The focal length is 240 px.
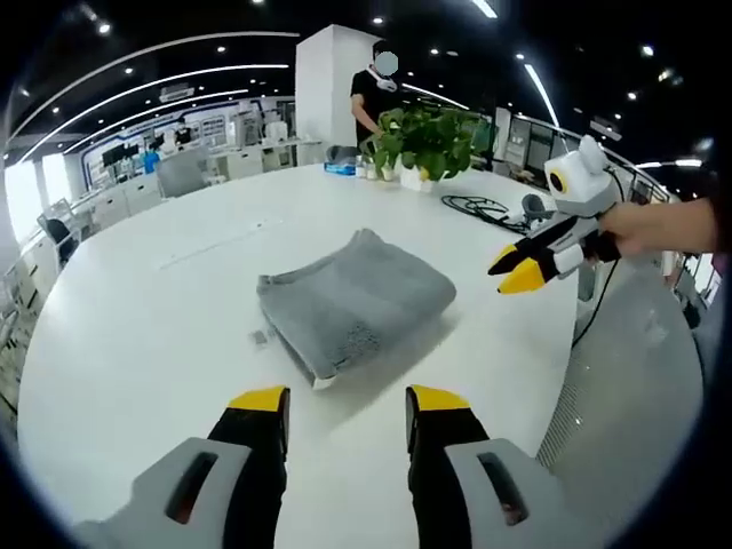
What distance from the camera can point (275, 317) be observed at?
9.06 inches

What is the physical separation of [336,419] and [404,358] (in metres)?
0.093

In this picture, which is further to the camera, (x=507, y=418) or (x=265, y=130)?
(x=265, y=130)

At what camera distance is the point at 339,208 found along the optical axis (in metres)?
0.572

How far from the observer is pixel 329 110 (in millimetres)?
2625

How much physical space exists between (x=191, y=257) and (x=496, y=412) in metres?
0.517

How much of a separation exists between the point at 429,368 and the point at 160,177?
96.22 inches

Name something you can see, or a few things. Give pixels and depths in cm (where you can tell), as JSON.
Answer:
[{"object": "white table", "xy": [137, 332]}, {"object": "black cable", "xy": [480, 208]}, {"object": "potted plant", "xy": [426, 143], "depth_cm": 60.9}, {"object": "grey towel", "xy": [355, 297], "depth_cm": 24.1}]

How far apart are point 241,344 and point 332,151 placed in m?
0.929

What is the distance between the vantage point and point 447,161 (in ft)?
1.979

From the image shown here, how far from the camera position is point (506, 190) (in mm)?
1007

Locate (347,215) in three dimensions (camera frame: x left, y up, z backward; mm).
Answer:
(23, 143, -538)

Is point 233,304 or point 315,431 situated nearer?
point 315,431

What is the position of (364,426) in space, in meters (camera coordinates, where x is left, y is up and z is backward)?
(-0.006, -0.123, -0.176)

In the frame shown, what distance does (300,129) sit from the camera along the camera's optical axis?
10.400 ft

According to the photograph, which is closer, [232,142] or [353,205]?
[353,205]

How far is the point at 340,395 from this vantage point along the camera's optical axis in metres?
0.200

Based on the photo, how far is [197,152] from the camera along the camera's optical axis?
5.823 feet
